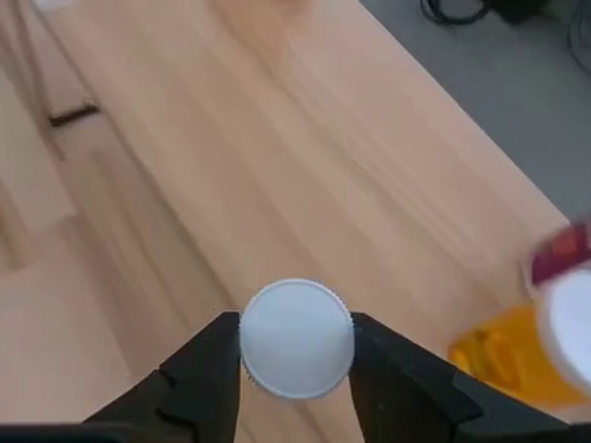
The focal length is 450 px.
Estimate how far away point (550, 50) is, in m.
2.127
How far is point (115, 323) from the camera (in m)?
0.330
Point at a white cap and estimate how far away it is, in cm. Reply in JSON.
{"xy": [296, 326], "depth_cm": 10.0}
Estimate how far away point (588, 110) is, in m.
1.994
